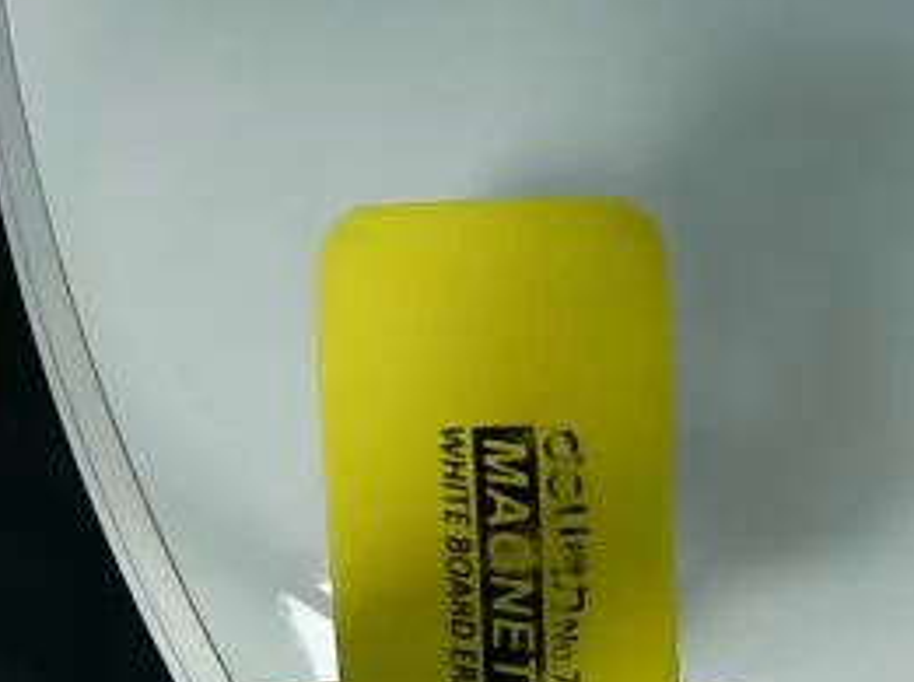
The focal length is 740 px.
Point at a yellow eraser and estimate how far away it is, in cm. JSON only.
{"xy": [499, 330], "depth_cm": 9.1}
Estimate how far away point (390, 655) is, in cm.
8.8
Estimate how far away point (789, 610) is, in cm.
16.6
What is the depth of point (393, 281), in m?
0.091
